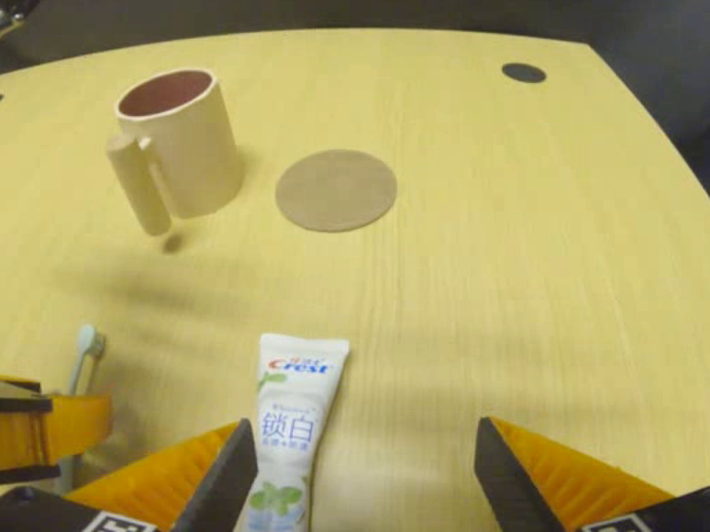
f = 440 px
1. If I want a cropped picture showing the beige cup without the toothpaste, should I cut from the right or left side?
right
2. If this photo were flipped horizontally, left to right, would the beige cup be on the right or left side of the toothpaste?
right
